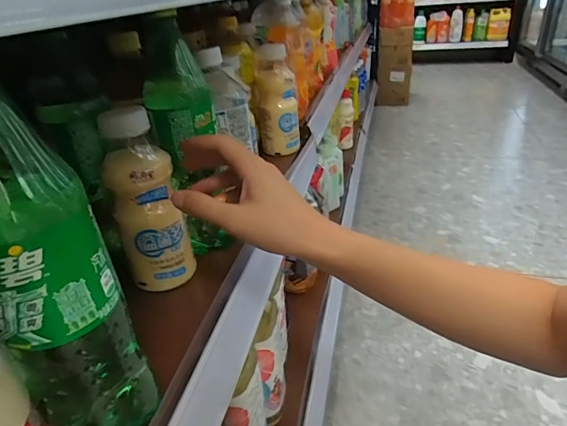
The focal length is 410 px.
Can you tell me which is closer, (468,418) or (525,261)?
(468,418)

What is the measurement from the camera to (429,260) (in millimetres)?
327

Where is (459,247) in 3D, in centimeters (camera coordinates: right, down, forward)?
(51.2, 10.0, 119.6)

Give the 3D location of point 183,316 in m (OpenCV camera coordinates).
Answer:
(-0.099, 0.102, 0.407)

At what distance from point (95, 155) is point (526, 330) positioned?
0.385 meters

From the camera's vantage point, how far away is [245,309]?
1.287 ft

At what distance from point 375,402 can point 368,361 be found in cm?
10.5

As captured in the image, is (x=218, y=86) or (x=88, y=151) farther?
(x=218, y=86)

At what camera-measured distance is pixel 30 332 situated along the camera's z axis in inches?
7.60

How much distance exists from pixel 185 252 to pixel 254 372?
16.4cm

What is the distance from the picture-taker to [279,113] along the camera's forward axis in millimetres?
636

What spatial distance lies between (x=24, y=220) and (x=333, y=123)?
1.334m

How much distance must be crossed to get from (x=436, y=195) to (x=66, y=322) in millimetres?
1443

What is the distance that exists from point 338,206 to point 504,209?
0.643 metres

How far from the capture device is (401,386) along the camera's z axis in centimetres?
79.1

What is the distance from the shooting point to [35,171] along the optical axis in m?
0.188

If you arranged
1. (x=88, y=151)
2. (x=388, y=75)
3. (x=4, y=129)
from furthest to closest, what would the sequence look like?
(x=388, y=75) → (x=88, y=151) → (x=4, y=129)

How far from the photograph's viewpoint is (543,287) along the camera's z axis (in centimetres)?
33.1

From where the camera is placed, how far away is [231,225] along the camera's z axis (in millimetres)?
302

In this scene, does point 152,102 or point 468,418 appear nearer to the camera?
point 152,102

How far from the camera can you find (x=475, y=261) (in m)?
1.143

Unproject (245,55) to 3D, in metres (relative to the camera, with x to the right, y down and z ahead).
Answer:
(-0.057, -0.235, 0.616)

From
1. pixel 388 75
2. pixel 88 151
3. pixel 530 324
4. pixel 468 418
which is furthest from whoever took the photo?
pixel 388 75
